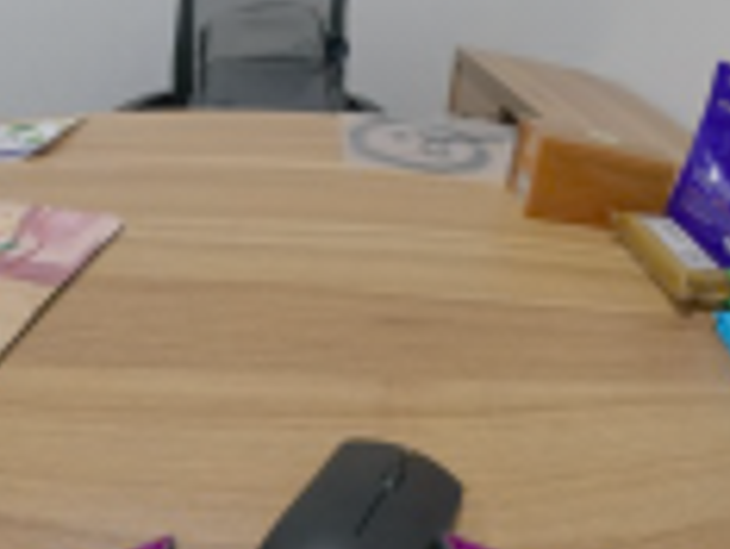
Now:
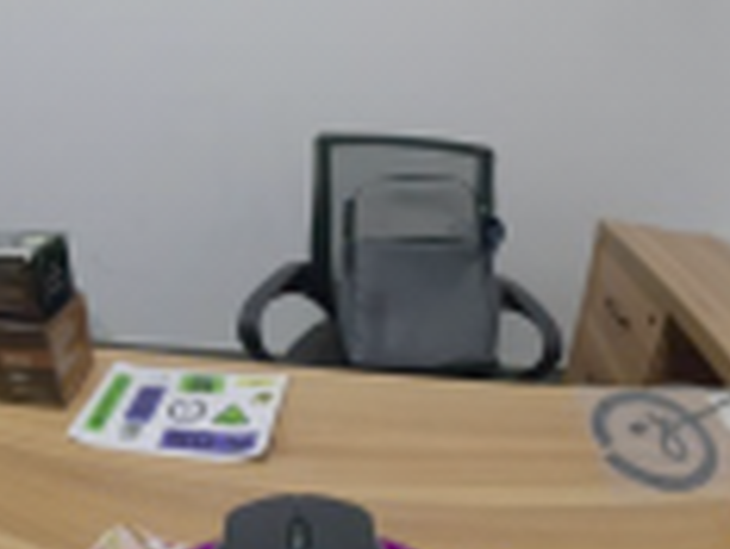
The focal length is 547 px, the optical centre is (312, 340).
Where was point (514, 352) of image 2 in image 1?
hidden
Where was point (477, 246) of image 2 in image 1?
[321, 62]
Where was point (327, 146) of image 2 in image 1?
out of view
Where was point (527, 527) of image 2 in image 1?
[245, 175]
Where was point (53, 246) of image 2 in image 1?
out of view
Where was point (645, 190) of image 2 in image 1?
[522, 38]
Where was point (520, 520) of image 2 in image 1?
[241, 172]
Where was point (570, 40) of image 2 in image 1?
out of view
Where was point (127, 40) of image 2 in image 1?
out of view
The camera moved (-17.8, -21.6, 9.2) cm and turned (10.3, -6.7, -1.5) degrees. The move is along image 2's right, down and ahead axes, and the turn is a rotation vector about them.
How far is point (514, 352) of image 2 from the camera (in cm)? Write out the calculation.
In image 1: hidden, so can't triangulate
Depth ≈ 181.4 cm
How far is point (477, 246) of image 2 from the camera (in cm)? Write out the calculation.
In image 1: (321, 62)
Lens distortion: too large to triangulate
Depth ≈ 110.4 cm
